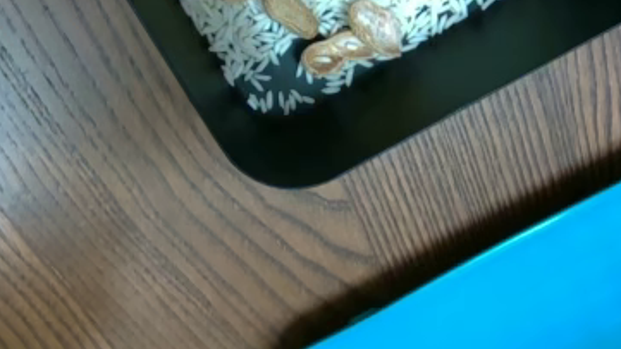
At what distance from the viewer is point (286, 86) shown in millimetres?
196

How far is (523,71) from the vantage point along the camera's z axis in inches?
6.80

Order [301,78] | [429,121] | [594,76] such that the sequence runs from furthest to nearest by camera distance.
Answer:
1. [594,76]
2. [301,78]
3. [429,121]

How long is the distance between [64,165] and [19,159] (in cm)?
1.6

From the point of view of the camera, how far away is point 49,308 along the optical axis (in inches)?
8.67

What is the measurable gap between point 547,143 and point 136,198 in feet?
0.527

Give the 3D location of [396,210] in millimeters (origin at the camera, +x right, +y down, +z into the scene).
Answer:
(34, 15, 229)

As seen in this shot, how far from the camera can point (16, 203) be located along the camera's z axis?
7.82 inches

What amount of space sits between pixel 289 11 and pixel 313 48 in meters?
0.016

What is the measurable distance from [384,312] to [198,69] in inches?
4.92

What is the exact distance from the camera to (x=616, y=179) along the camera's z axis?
243 mm

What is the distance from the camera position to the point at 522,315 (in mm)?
265

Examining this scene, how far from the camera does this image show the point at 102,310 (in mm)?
225

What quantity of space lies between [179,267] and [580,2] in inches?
6.62

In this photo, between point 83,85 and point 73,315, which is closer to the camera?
point 83,85

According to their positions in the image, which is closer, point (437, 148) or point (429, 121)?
point (429, 121)

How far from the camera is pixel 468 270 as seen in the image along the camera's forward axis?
237 mm

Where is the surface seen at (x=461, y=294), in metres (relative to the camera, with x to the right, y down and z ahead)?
(0.066, 0.053, 0.253)

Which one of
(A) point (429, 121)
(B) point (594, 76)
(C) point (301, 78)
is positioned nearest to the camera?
(A) point (429, 121)

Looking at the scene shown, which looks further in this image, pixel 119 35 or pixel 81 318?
pixel 81 318

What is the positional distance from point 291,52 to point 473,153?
8.4 cm

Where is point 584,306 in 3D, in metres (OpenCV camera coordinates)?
(0.125, 0.061, 0.270)

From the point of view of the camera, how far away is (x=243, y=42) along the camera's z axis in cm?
18.5
